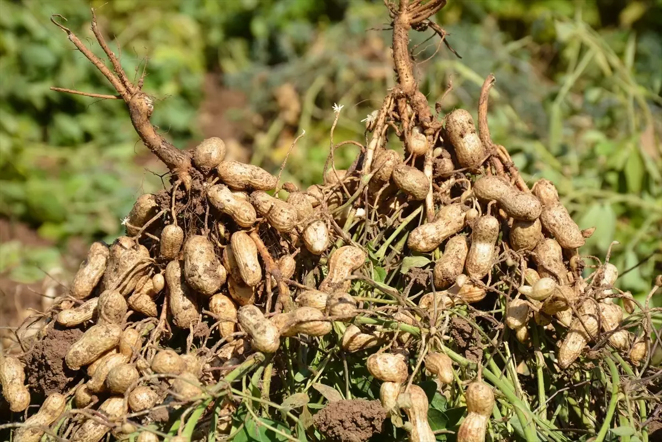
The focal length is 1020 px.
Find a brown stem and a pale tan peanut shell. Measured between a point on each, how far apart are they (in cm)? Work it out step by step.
Brown stem: pixel (132, 102), depth ~ 54.1 cm
Pale tan peanut shell: pixel (578, 333), depth ~ 51.9 cm
Gap in the image plane ~ 26.1 cm
Depth gap = 54.1 - 51.9 = 2.2 cm
Total distance = sqrt(gap in the image plane**2 + depth gap**2) = sqrt(26.1**2 + 2.2**2) = 26.2 cm
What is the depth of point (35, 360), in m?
0.542
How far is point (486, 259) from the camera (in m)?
0.528
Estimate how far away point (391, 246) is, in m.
0.566
